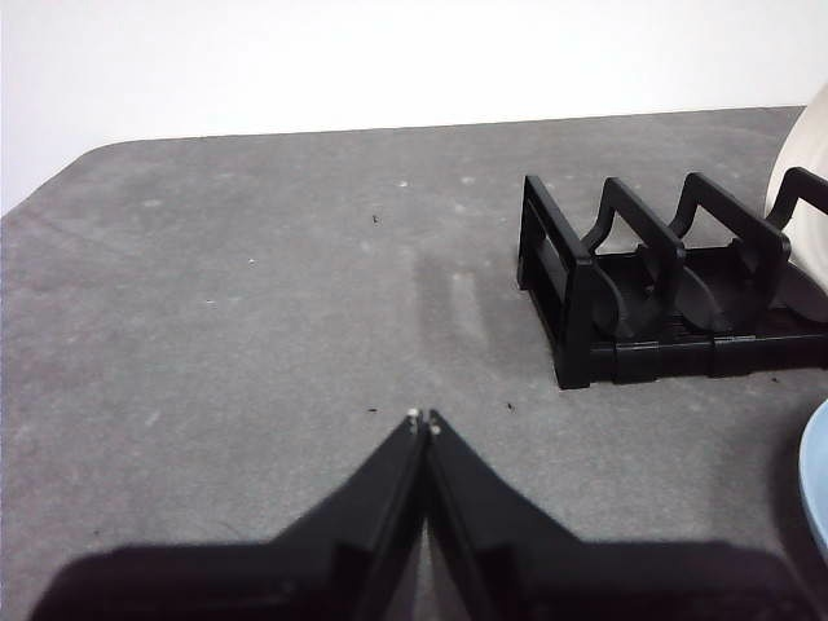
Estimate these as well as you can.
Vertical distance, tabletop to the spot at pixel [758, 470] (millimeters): 0
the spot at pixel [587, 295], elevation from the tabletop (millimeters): 57
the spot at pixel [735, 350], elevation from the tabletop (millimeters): 16
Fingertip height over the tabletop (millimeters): 115
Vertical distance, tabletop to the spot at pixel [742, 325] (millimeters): 26
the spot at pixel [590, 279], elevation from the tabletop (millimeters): 66
